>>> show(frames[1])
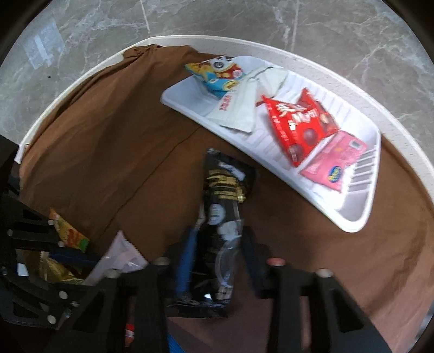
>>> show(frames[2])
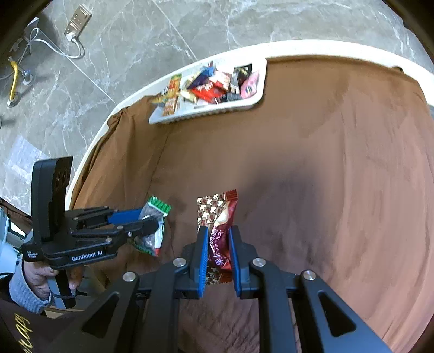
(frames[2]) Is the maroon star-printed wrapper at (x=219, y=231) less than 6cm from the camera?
no
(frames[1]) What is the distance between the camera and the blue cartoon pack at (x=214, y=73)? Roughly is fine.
19cm
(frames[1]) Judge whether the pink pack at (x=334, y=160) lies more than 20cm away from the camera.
no
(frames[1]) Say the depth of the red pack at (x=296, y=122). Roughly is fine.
14cm
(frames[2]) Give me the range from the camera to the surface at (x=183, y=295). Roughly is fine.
6cm
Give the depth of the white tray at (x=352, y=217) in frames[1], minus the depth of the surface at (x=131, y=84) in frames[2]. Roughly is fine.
-38cm
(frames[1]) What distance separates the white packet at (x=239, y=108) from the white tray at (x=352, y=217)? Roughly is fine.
17cm
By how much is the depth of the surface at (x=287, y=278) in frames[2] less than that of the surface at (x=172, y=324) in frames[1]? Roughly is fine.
4cm
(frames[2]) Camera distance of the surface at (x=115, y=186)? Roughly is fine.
36cm
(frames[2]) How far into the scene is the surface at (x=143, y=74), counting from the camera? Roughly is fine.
45cm
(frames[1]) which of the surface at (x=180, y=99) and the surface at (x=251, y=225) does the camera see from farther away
the surface at (x=180, y=99)
